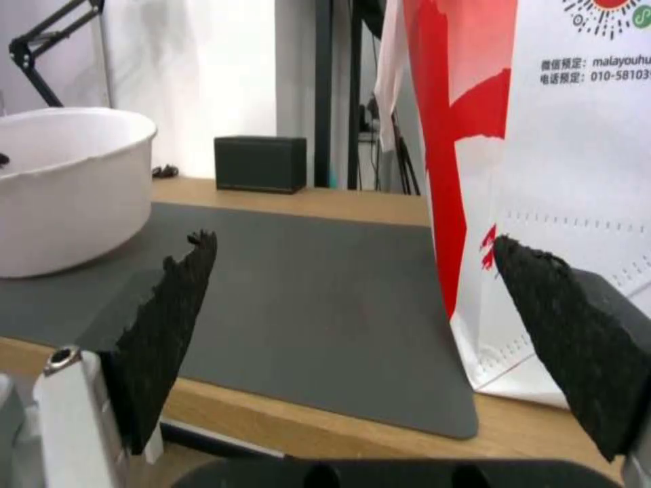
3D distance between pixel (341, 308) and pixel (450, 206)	0.142 metres
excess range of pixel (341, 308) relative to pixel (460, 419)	0.115 metres
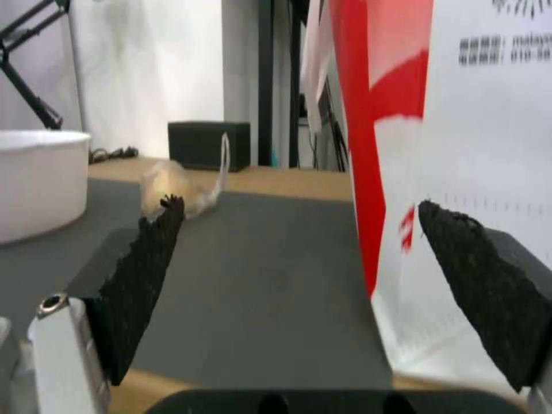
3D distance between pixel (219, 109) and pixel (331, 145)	2.031 metres
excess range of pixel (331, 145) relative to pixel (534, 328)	2.669 metres
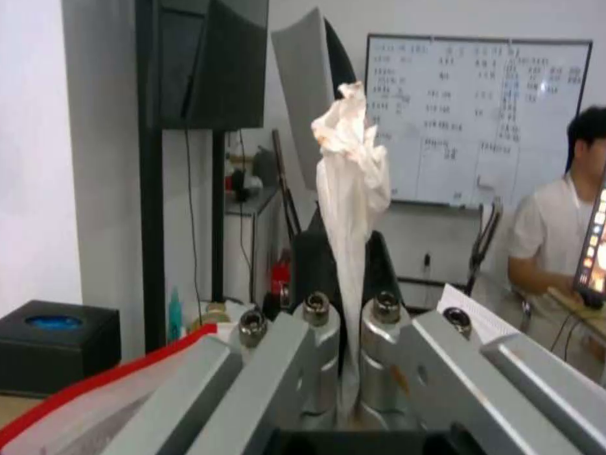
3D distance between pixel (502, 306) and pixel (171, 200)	1.706 metres
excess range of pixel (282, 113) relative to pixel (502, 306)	0.973 metres
